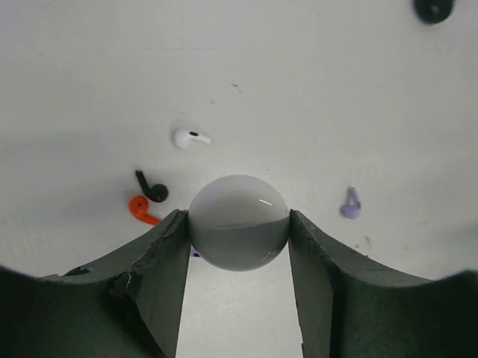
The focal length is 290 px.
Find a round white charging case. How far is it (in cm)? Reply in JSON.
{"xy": [239, 205], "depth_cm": 13.2}
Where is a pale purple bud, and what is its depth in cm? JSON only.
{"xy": [350, 203], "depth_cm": 30.8}
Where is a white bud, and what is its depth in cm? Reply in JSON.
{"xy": [190, 137], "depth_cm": 24.9}
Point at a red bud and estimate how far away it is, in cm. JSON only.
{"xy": [140, 209], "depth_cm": 23.1}
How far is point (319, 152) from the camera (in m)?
0.298
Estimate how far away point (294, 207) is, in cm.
28.7
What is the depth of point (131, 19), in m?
0.241
